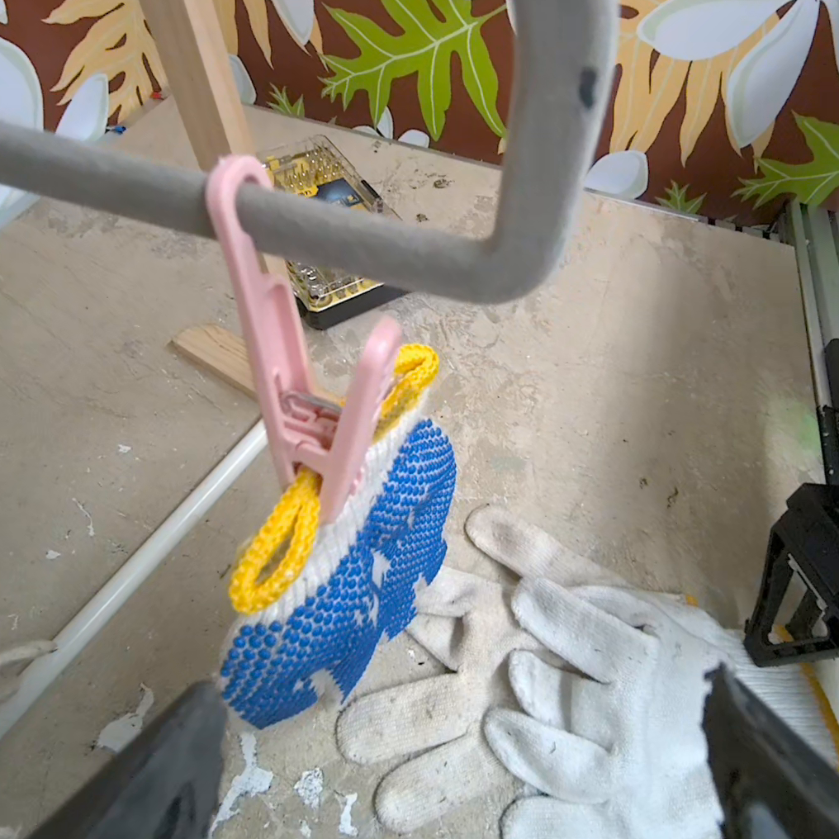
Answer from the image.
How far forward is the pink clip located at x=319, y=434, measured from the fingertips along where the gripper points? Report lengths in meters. About 0.041 meters, forward only.
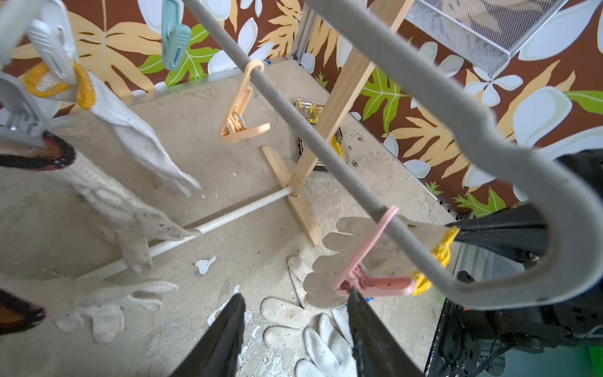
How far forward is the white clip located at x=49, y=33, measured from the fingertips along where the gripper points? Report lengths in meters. About 0.107 meters, forward only.
